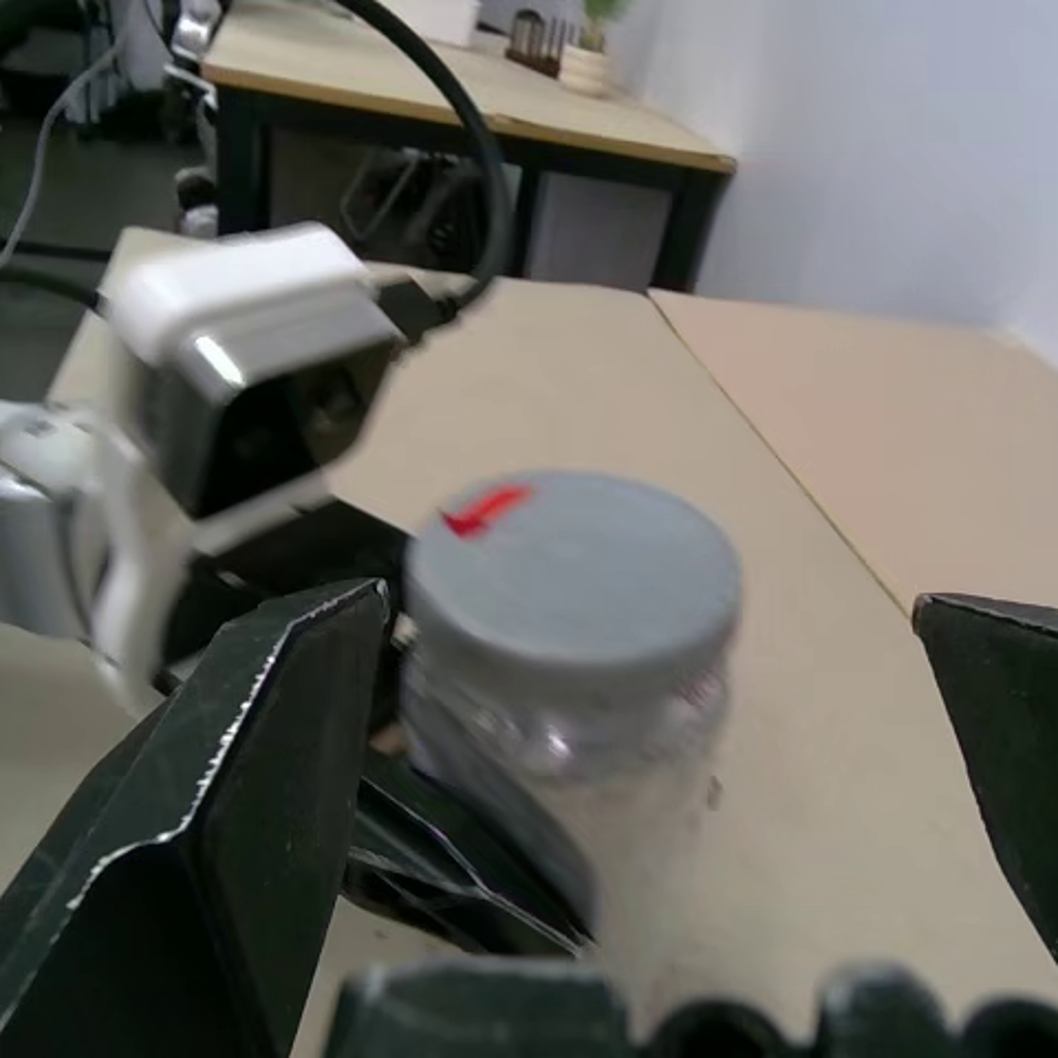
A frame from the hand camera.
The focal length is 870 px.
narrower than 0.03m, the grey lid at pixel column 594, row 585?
No
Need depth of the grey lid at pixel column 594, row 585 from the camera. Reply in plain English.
From where the picture was taken, the grey lid at pixel column 594, row 585 is about 0.122m away.
